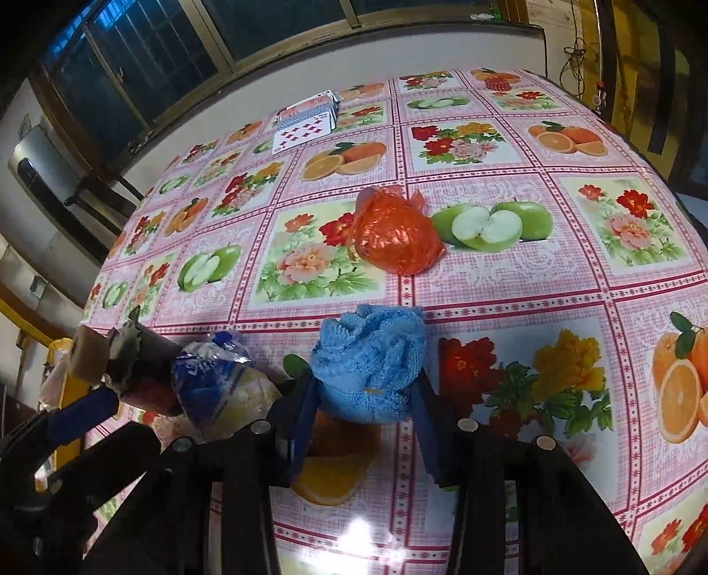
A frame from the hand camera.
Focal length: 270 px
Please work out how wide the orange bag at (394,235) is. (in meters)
0.05 meters
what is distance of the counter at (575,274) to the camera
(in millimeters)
122 millimeters
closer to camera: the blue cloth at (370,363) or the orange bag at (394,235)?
the blue cloth
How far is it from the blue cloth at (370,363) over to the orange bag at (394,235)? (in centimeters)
7 centimeters
